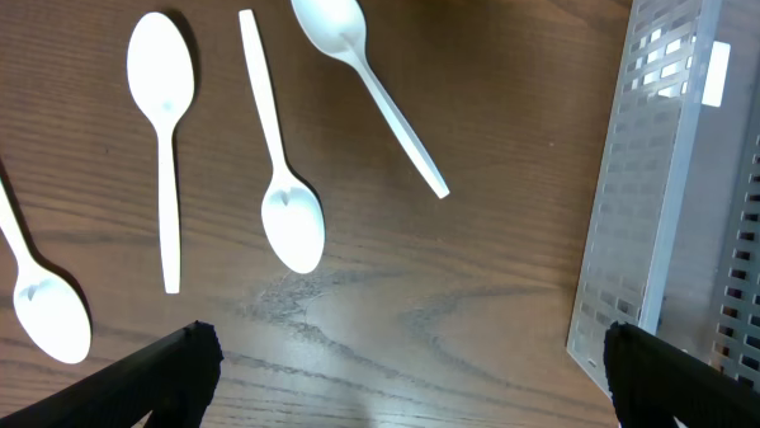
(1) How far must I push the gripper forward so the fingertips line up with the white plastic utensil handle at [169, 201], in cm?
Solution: About 15.8 cm
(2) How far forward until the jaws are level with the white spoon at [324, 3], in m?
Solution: About 0.212 m
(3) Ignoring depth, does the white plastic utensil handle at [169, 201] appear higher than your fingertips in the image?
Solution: Yes
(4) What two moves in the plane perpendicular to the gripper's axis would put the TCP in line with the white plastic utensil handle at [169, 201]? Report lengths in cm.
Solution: 14.8 cm left, 4.1 cm down
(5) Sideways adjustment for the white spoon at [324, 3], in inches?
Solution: 2.1 in left
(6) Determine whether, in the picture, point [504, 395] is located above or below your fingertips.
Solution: Below
